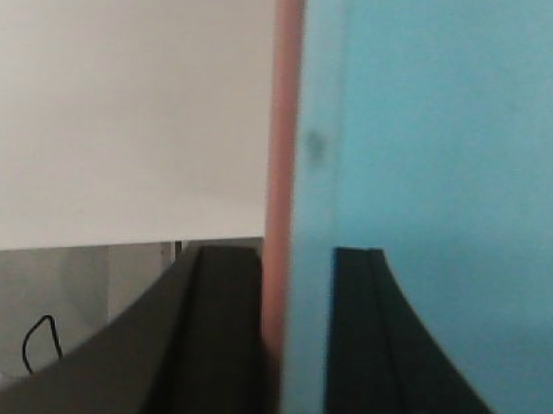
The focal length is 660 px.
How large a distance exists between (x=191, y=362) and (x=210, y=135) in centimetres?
21.7

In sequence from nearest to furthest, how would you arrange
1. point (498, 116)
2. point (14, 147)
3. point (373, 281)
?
point (373, 281) → point (498, 116) → point (14, 147)

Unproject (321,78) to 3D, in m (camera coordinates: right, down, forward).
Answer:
(0.006, -0.018, 0.090)

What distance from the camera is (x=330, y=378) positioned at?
3.11 inches

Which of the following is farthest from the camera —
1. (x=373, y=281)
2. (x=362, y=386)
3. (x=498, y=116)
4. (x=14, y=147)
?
(x=14, y=147)

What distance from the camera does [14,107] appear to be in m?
0.29

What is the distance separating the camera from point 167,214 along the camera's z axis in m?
0.30

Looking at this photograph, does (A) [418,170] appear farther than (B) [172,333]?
Yes

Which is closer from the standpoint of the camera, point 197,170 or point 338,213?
point 338,213

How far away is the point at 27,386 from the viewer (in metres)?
0.07

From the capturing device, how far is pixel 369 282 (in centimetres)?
10.3

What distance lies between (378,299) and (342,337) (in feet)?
0.04

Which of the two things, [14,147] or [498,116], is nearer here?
[498,116]

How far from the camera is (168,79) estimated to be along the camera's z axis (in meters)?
0.29

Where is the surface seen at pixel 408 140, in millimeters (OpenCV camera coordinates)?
(36, -18, 178)

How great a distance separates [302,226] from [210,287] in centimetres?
2.2

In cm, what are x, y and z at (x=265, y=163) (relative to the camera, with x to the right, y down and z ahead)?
(-0.5, -2.0, 29.5)

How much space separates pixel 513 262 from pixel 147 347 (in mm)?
127

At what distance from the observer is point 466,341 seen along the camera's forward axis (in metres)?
0.18

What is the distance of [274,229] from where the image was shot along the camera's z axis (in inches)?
3.68

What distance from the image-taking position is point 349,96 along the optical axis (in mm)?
179

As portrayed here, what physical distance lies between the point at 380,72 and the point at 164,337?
11.5cm

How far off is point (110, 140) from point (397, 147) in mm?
157
